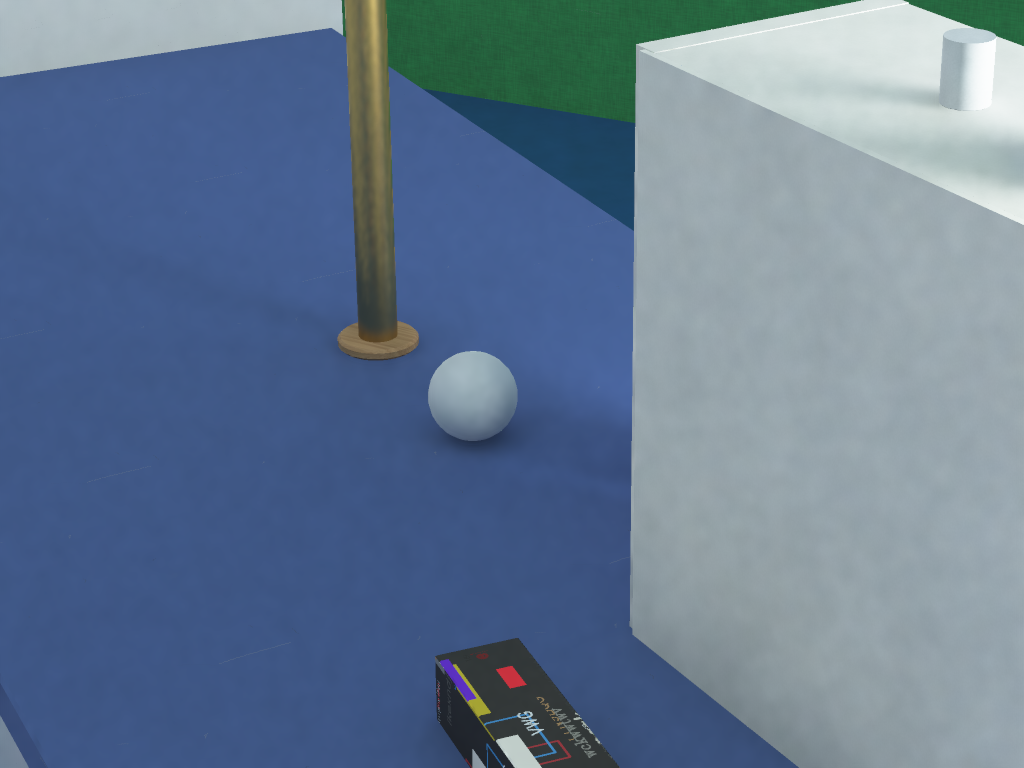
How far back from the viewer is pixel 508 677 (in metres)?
1.198

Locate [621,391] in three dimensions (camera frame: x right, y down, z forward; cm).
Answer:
(7.2, 0.5, 159.0)

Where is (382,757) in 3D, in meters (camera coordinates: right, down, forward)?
(-0.065, 0.187, 1.205)

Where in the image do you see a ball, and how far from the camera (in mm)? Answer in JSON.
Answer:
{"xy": [472, 396], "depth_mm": 1491}

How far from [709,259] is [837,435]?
0.116 m

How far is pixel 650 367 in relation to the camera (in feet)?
4.030

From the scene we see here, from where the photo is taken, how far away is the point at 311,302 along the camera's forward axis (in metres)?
1.731

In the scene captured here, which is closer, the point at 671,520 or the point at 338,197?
the point at 671,520

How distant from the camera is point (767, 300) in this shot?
1.123 m

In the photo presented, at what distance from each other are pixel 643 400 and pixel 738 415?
86 millimetres

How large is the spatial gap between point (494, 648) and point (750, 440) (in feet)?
0.574

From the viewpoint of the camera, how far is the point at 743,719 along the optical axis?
48.35 inches

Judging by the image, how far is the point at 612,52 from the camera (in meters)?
4.715

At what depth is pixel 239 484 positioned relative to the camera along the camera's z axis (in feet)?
4.839

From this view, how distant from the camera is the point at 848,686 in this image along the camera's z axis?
1.138 meters

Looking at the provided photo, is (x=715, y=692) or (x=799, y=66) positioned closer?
(x=799, y=66)

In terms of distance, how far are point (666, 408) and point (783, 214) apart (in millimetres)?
163

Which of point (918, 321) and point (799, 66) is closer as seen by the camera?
point (918, 321)
